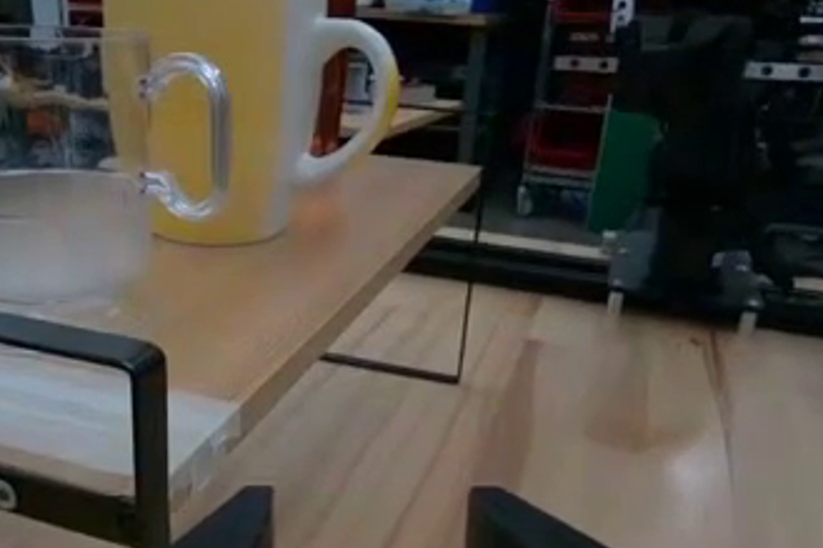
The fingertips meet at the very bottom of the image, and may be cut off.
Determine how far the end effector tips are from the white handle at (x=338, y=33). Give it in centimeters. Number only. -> 25
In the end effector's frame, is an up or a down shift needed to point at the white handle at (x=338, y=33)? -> up
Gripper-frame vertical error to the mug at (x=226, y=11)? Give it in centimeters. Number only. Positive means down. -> -8
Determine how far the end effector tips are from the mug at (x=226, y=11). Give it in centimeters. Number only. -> 24
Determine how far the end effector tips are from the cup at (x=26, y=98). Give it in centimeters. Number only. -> 17
